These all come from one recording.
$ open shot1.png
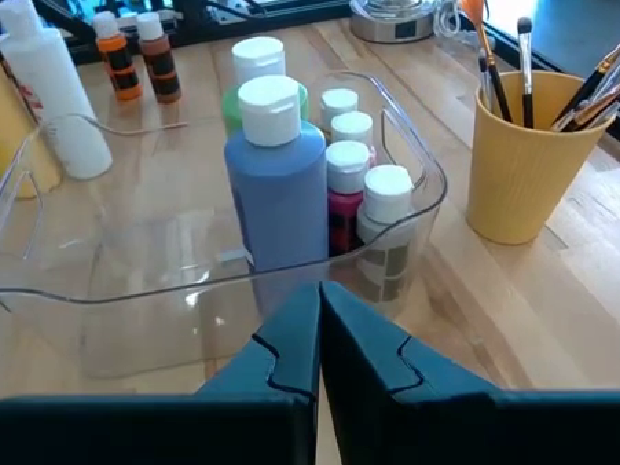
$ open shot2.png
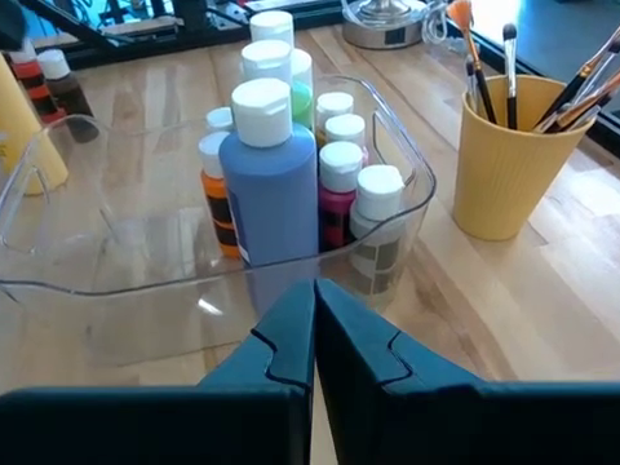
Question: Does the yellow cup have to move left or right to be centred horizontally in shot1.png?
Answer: left

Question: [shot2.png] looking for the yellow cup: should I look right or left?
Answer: right

